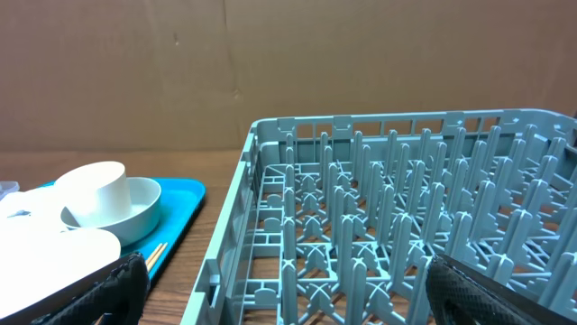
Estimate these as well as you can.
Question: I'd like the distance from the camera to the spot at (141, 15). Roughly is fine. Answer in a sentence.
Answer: From where the picture was taken, the spot at (141, 15) is about 21 in away.

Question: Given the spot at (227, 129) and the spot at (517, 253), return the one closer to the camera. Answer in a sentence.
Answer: Of the spot at (517, 253) and the spot at (227, 129), the one nearer the lens is the spot at (517, 253).

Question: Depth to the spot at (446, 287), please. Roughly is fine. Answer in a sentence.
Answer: Along the camera's viewing axis, the spot at (446, 287) is 3 in out.

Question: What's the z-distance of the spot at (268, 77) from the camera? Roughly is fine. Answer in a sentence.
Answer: Measured from the camera, the spot at (268, 77) is 23 in away.

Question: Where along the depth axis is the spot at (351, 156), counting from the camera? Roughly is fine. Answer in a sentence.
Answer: The scene depth at the spot at (351, 156) is 20 in.

